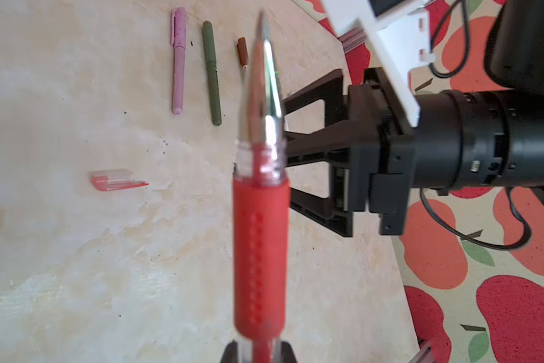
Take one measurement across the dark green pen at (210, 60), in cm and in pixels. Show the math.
Actual span: about 13.8 cm
Endpoints: (207, 20), (217, 125)
Apparent span = sqrt((217 - 207)^2 + (125 - 20)^2) = 105 px
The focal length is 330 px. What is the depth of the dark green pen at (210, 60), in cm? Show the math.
Distance from the camera = focal length * actual span / apparent span = 330 * 13.8 / 105 = 43.4 cm
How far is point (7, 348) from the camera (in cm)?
20.8
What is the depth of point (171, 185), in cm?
33.8
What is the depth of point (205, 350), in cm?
31.4
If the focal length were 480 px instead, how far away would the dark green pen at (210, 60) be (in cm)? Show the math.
Distance from the camera = focal length * actual span / apparent span = 480 * 13.8 / 105 = 63.1 cm
